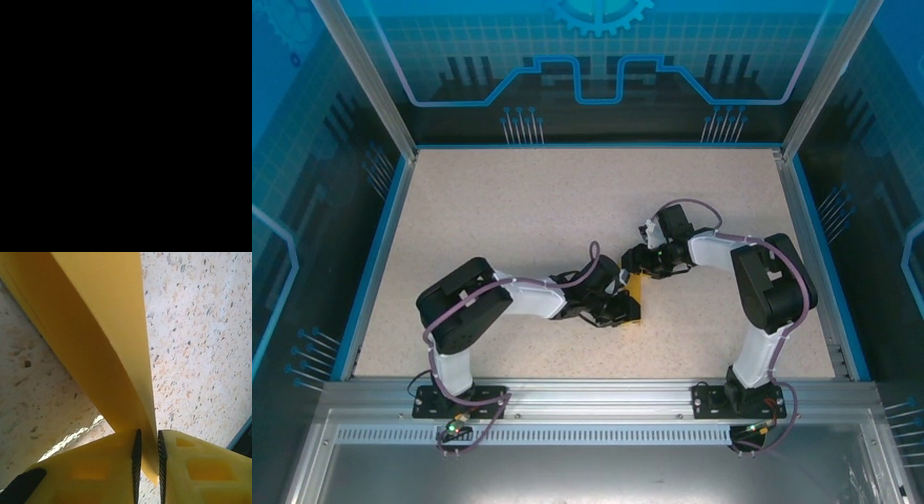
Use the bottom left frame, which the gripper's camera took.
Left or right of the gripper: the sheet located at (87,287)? left
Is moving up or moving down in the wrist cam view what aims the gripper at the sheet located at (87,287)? up
